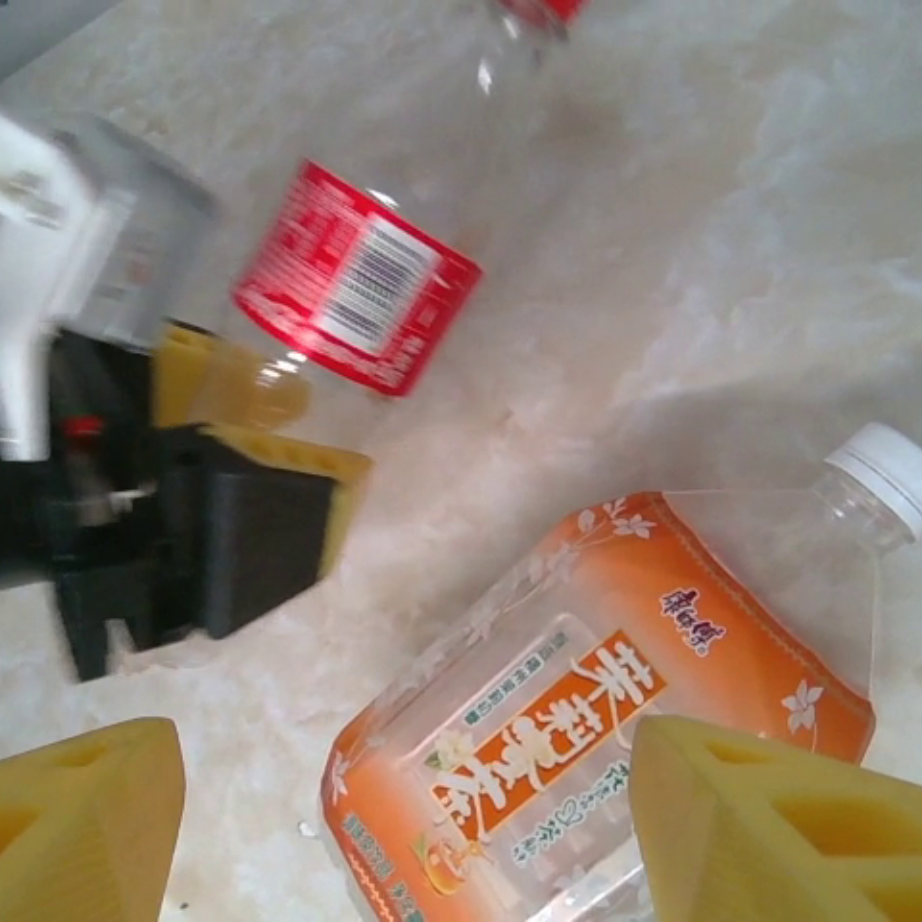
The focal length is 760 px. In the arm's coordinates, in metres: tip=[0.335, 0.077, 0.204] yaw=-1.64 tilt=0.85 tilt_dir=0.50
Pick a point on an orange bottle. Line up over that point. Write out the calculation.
Orange bottle: at (613, 711)
Where the gripper would land: (643, 698)
Offset right in the image ≈ -0.008 m
Offset up in the image ≈ -0.004 m
Image right, in the arm's axes = (cos(yaw), sin(yaw)) = (cos(-1.64), sin(-1.64)) = (-0.069, -0.998)
Image up, in the arm's axes = (-sin(yaw), cos(yaw)) = (0.998, -0.069)
Move = offset right × image right + offset up × image up = -0.008 × (-0.069, -0.998) + (-0.004) × (0.998, -0.069) = (-0.003, 0.008) m
Target = tip + move = (0.335, 0.077) + (-0.003, 0.008) = (0.332, 0.085) m
Distance to move = √((-0.003)² + 0.008²) = 0.009 m
Lined up to begin with (within 0.02 m)? 0.009 < 0.02, so yes
